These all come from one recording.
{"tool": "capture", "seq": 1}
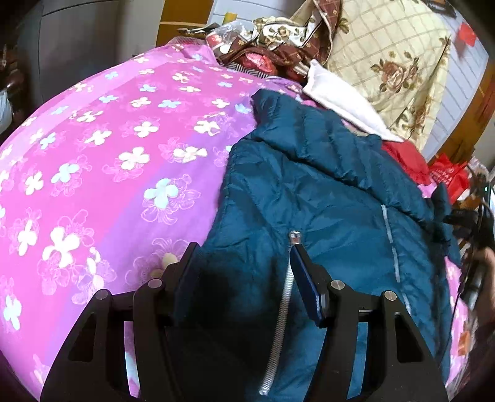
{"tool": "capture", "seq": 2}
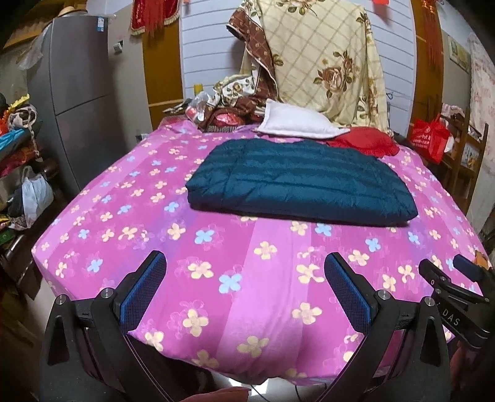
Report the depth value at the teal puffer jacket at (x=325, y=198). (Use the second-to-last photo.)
Around 8.3 in.

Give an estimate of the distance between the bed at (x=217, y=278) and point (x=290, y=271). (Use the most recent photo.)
Around 4.8 in.

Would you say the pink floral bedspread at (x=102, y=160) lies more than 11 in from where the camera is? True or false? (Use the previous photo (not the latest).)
False.

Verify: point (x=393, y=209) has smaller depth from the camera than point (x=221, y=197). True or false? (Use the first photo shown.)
False.

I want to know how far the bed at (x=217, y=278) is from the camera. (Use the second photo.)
Around 11.3 in.

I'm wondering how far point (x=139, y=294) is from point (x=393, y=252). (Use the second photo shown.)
Around 17.0 in.

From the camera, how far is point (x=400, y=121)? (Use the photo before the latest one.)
Around 27.9 in.

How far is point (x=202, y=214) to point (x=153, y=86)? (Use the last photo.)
Around 53.7 in.

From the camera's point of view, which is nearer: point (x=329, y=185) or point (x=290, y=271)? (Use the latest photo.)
Point (x=290, y=271).

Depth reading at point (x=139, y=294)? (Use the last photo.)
Around 2.9 in.

